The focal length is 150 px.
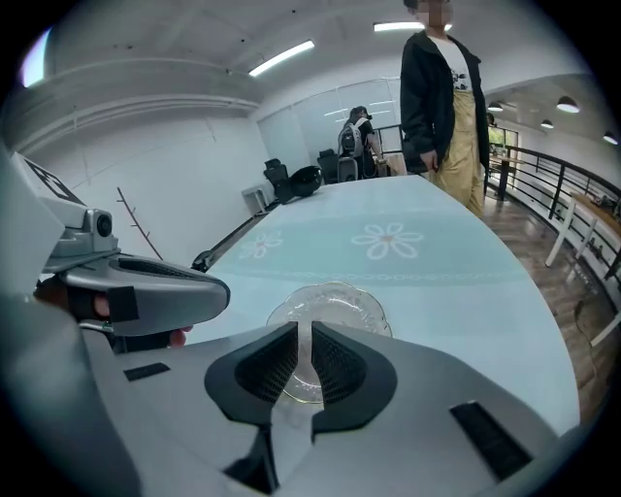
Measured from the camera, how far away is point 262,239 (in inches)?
18.96

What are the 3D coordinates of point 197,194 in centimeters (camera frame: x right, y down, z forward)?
(-193.9, -94.8, 210.8)

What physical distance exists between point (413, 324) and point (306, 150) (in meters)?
3.523

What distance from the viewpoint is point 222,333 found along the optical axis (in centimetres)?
21.8

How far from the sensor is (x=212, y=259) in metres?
2.225

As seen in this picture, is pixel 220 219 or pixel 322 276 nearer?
pixel 322 276

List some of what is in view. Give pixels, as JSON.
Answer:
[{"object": "person", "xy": [439, 98]}]

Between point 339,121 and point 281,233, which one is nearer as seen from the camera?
point 281,233

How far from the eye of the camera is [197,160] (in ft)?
6.553

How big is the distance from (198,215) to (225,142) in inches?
64.12

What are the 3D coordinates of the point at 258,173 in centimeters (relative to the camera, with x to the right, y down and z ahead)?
(-122.8, -184.0, 323.2)

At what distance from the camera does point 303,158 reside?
2984 millimetres

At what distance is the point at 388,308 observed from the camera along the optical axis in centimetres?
18.1

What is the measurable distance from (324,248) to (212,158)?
315.6cm

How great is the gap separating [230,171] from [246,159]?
1.824 ft

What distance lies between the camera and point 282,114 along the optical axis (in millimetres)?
2479

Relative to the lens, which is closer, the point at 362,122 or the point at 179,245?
the point at 362,122

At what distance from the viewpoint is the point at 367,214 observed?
0.420 m
